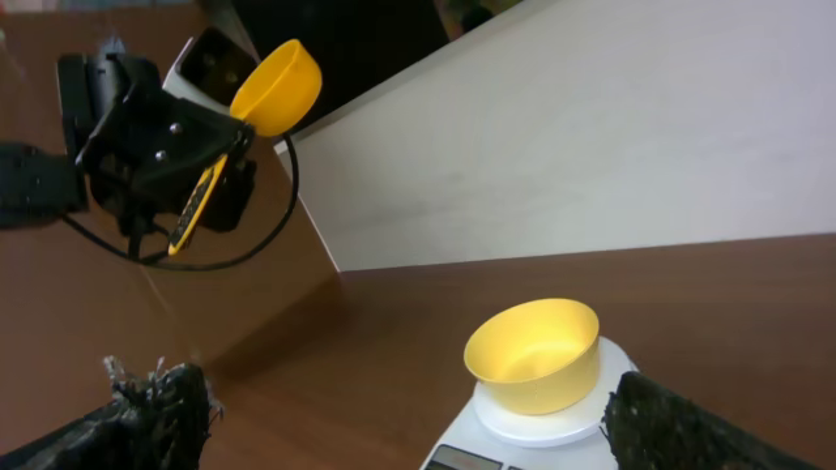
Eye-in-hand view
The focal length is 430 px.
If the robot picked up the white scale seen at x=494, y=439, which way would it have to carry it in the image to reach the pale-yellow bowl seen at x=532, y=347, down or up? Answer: Up.
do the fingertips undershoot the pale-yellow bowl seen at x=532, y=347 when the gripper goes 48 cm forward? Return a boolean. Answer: False
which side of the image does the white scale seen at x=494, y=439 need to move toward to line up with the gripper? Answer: Left.
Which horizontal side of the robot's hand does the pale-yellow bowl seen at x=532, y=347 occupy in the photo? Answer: Right.
